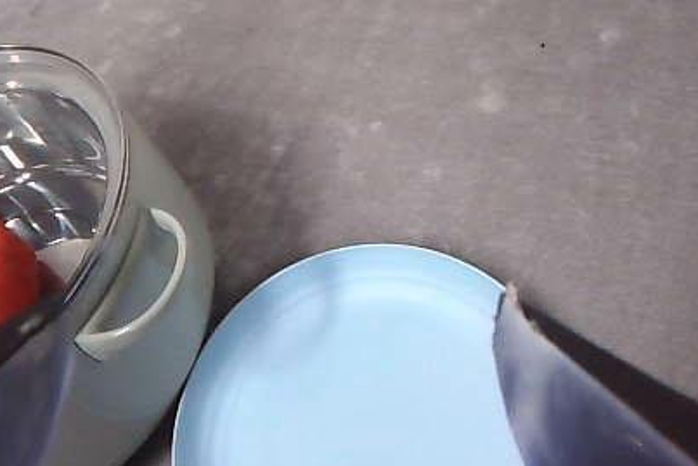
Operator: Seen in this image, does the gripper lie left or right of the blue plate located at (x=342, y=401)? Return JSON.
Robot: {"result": "left"}
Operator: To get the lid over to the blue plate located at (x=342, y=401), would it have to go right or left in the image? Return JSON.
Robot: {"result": "right"}
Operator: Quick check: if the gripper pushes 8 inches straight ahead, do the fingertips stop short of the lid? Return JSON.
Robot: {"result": true}
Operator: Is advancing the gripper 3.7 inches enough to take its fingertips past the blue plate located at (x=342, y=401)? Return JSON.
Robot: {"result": false}
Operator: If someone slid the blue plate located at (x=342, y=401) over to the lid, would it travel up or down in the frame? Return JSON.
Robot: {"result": "up"}
